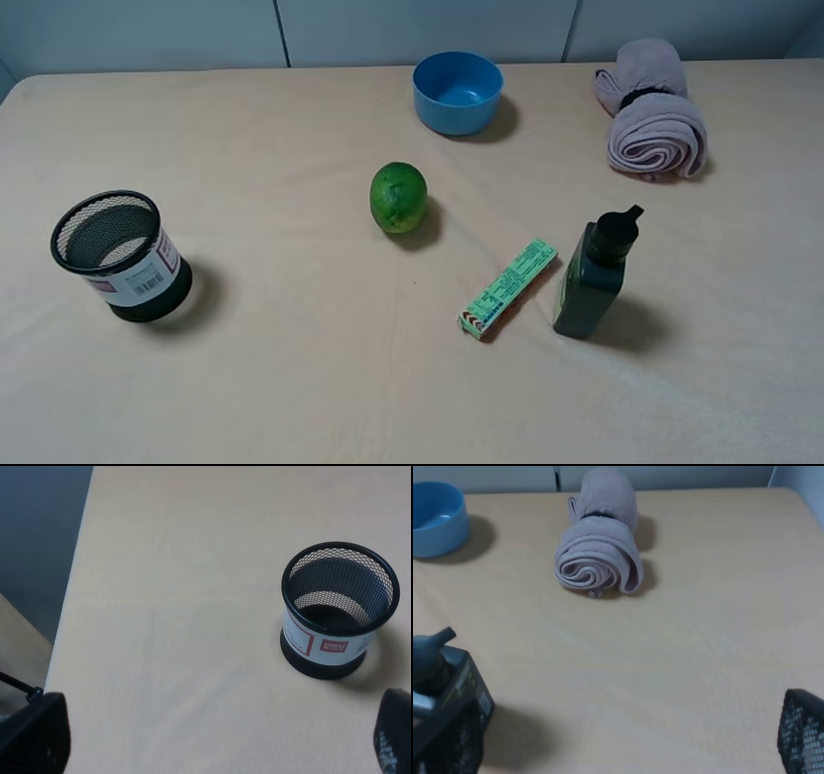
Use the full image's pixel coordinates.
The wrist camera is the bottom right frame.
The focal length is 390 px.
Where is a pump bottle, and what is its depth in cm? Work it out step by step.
Pixel: (445, 681)
Opposite edges: (434, 634), (434, 695)
Apparent size = 695 - 634 = 61 px
Actual size ≈ 4.8 cm
Depth = focal length · actual size / apparent size = 390 · 4.8 / 61 = 30.7 cm
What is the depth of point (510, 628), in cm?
47.3
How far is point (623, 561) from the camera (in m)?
0.480
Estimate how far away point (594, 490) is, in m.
0.519
